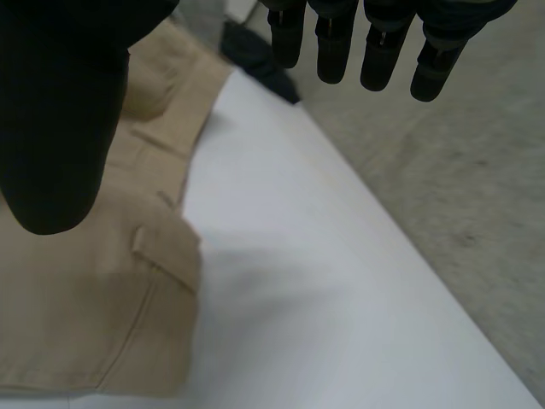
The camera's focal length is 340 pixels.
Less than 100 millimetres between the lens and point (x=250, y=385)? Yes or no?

no

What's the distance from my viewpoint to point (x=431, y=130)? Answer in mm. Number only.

577

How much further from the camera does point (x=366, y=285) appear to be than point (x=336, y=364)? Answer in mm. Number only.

114

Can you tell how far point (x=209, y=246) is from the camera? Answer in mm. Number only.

263

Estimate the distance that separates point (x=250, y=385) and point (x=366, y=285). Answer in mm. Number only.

208

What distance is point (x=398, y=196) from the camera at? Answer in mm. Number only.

610

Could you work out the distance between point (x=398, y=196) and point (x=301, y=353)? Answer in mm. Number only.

435

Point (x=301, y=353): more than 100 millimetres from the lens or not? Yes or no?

yes

